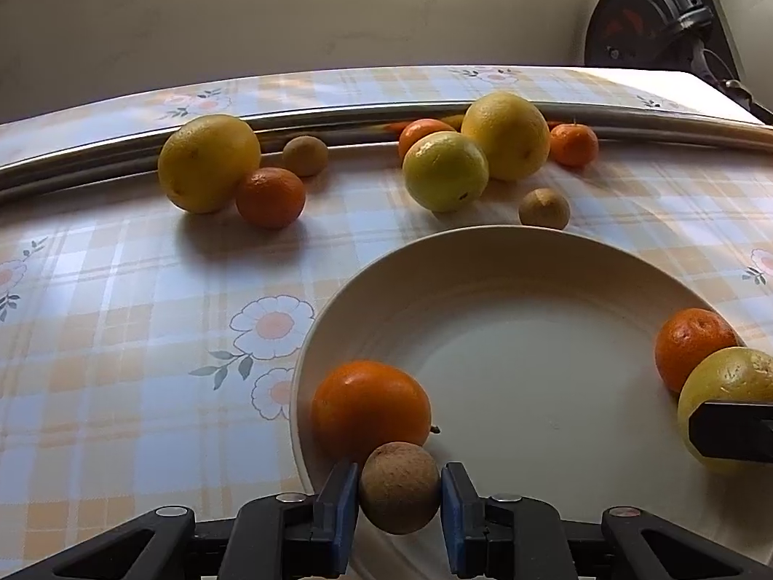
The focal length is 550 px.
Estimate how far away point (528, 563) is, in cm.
7.9
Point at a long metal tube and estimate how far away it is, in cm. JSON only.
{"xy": [129, 156], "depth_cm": 31.5}
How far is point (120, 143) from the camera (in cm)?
31.2
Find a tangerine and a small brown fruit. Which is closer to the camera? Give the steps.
Tangerine: pixel (367, 406), depth ~ 17.2 cm
Small brown fruit: pixel (399, 475), depth ~ 13.7 cm
Depths: 13.7 < 17.2
Closer to the camera: small brown fruit
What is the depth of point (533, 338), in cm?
24.1
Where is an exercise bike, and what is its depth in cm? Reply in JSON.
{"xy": [662, 17], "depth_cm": 99.7}
